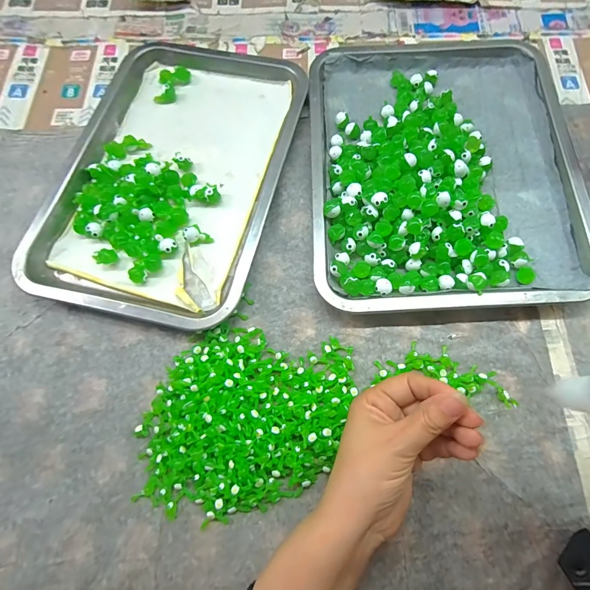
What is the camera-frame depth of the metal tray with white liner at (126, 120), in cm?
34.4
